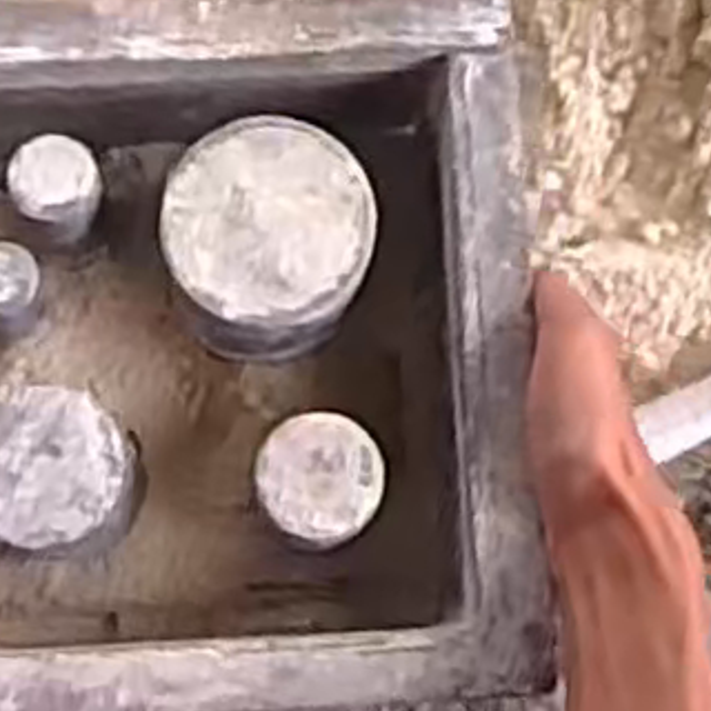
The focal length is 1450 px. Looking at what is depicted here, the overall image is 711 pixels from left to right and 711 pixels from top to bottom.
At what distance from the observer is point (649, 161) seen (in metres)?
0.70

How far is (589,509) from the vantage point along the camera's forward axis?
47.6 centimetres

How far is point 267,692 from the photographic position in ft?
1.58

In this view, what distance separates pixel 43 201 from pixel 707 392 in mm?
317

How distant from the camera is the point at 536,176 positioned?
0.69 m

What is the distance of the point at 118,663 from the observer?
48.1cm

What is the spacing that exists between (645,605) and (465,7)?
0.705ft

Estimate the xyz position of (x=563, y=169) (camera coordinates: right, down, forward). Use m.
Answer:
(0.095, -0.084, 0.694)

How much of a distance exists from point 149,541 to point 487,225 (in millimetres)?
177

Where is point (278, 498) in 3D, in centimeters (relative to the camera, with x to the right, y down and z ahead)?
(-2.6, 4.9, 49.9)

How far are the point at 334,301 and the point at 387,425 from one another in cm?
8.5

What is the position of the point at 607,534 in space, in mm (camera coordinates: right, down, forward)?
(81, 58, 477)

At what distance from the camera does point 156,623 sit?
1.856 ft

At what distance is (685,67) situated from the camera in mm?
699

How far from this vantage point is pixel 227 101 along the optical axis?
57.1cm

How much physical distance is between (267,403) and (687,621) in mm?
189

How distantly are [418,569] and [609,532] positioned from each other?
0.12 metres

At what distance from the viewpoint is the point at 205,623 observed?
1.874 ft
